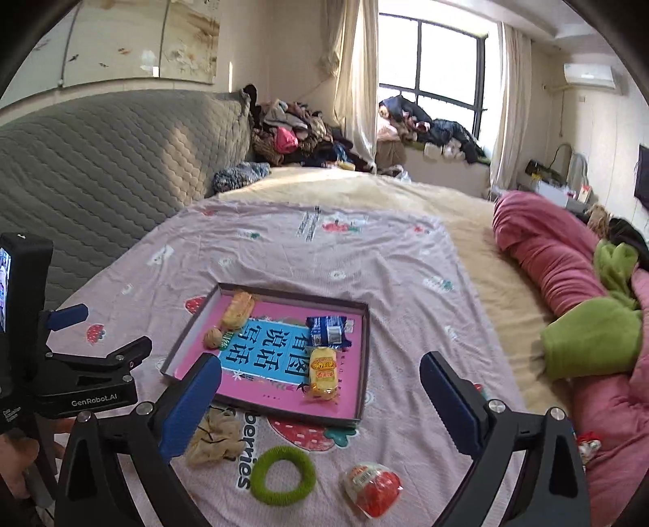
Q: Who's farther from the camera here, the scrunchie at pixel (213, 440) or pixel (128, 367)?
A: scrunchie at pixel (213, 440)
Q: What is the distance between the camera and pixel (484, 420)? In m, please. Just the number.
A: 0.061
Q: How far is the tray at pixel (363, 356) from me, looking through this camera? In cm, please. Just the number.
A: 38.1
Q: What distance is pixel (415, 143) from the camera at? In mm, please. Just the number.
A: 2246
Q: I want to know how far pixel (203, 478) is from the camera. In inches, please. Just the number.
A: 8.3
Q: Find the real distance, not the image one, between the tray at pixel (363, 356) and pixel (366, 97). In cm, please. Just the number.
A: 248.6
